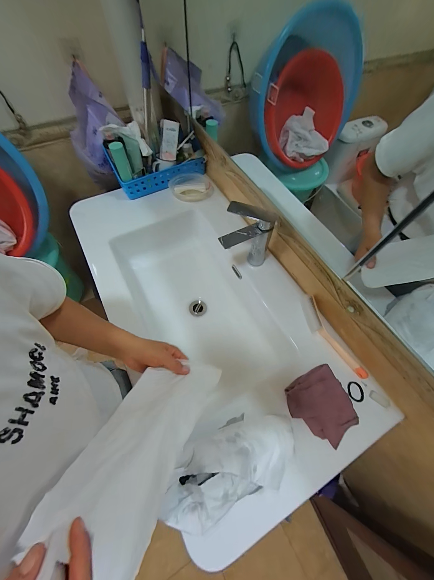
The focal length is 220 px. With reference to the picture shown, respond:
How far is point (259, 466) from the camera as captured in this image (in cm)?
37.7

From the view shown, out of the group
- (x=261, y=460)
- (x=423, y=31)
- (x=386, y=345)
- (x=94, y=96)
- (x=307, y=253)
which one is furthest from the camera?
(x=423, y=31)

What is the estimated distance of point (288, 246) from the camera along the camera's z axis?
629 millimetres

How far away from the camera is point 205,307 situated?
76.6 centimetres

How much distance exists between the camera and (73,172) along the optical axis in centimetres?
79.9

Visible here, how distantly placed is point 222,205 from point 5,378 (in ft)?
2.322

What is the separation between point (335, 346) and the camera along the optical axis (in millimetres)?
562

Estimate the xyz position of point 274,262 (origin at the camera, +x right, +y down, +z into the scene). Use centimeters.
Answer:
(17.8, -8.7, 68.3)

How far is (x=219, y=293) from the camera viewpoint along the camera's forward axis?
762 mm

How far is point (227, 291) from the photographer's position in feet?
2.464

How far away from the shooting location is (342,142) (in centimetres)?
120.1

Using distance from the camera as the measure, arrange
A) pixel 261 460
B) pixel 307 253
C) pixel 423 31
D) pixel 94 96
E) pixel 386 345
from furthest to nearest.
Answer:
pixel 423 31 → pixel 94 96 → pixel 307 253 → pixel 386 345 → pixel 261 460

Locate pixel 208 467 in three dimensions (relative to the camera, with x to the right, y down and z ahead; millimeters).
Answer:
(-12, 260, 330)

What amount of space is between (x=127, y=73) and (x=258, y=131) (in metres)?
0.661

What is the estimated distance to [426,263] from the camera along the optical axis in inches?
18.33

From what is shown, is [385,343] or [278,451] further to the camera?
[385,343]

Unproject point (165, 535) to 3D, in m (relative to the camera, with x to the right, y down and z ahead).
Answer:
(-0.239, 1.132, 1.042)

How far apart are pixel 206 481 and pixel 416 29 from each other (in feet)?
6.501

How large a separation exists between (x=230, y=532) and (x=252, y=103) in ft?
4.355

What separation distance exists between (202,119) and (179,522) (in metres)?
0.951

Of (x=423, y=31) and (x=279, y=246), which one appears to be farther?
(x=423, y=31)

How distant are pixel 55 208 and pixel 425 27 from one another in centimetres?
192.4

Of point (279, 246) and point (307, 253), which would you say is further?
point (279, 246)
